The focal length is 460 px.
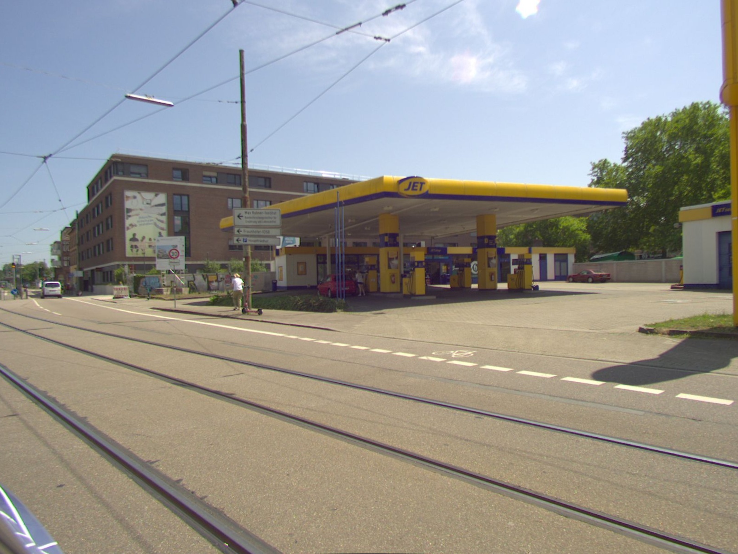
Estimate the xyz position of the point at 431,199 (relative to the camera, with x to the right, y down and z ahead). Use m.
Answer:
(2.98, -3.57, 21.75)

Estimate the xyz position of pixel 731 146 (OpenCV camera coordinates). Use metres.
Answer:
(7.37, -2.58, 9.24)

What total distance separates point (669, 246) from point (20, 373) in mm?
54612

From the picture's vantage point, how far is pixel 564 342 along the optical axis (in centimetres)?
941

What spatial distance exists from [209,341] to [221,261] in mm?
57579

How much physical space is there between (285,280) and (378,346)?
29.0m

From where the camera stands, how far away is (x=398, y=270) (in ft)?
87.0

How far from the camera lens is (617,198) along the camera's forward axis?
2480 cm

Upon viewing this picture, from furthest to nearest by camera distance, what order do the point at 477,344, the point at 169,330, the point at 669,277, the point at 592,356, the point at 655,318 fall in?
the point at 669,277
the point at 169,330
the point at 655,318
the point at 477,344
the point at 592,356

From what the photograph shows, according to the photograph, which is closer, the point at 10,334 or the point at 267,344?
the point at 267,344

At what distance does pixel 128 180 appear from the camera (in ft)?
196

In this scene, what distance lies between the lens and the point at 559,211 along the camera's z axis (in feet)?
95.6

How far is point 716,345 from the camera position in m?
8.30

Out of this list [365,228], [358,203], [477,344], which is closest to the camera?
[477,344]

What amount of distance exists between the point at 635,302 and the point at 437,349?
12319 mm

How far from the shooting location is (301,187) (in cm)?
7290

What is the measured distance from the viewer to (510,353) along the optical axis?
8.47 m

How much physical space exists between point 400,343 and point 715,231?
22.8m

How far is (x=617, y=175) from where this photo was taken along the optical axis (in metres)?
56.1

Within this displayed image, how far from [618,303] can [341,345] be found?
12.5 metres

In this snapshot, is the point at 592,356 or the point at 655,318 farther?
the point at 655,318

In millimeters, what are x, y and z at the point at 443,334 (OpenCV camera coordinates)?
(1920, 1410, 11720)

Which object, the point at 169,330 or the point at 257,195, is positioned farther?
the point at 257,195
